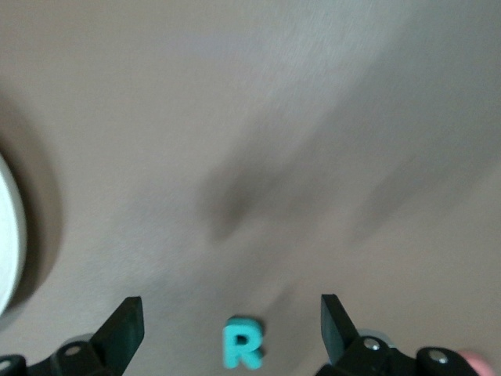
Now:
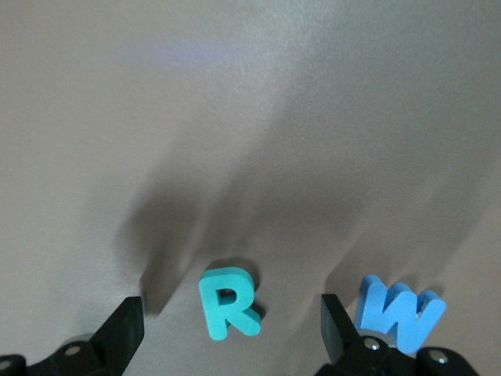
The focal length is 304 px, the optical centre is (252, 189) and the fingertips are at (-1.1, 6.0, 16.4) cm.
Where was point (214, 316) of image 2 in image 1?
[230, 352]
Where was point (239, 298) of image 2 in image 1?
[250, 342]
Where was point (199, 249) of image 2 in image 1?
[224, 299]
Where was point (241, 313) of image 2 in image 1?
[249, 352]
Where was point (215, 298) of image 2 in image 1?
[233, 340]
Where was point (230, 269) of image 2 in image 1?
[247, 321]
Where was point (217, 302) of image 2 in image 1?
[234, 343]
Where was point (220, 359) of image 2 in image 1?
out of view
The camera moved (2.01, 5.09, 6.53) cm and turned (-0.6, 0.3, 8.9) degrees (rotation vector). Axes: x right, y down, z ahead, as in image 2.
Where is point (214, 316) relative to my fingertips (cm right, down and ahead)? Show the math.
Same point in image 1: (230, 352)
Lens distortion: small
With the camera's turn undone = (230, 352) rotated by (0.6, -0.3, -8.9) degrees = (254, 350)
Parallax in x = 254 − 214 = 40 px
Pixels from centre = 254 − 252 = 2 px
Depth = (focal length × move right − pixels from centre × move ahead) ÷ parallax = (304 × 2.01 − 2 × 6.53) ÷ 40 = (611.04 − 13.06) ÷ 40 = 597.98 ÷ 40 = 14.9 cm
Right of the camera = (x − centre x) × depth ÷ focal length = (214 − 252) × 14.9 ÷ 304 = -1.9 cm
Down from the camera = (y − centre y) × depth ÷ focal length = (316 − 189) × 14.9 ÷ 304 = 6.2 cm
From the fingertips = (right, down, depth) − fingertips = (-1.9, 6.2, 14.9) − (-1.1, 6.0, 16.4) = (-0.8, 0.2, -1.5) cm
Between the fingers? yes
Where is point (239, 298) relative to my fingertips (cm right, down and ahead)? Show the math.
Same point in image 1: (250, 342)
Lens distortion: small
With the camera's turn undone = (250, 342) rotated by (0.6, -0.3, -8.9) degrees = (272, 337)
Parallax in y = 337 − 298 = 39 px
Pixels from centre = 337 − 189 = 148 px
Depth = (focal length × move down − pixels from centre × move ahead) ÷ parallax = (304 × 5.09 − 148 × 6.53) ÷ 39 = (1547.36 − 966.44) ÷ 39 = 580.92 ÷ 39 = 14.9 cm
Right of the camera = (x − centre x) × depth ÷ focal length = (239 − 252) × 14.9 ÷ 304 = -0.6 cm
Down from the camera = (y − centre y) × depth ÷ focal length = (298 − 189) × 14.9 ÷ 304 = 5.3 cm
From the fingertips = (right, down, depth) − fingertips = (-0.6, 5.3, 14.9) − (-1.1, 6.0, 16.4) = (0.5, -0.7, -1.5) cm
Between the fingers? yes
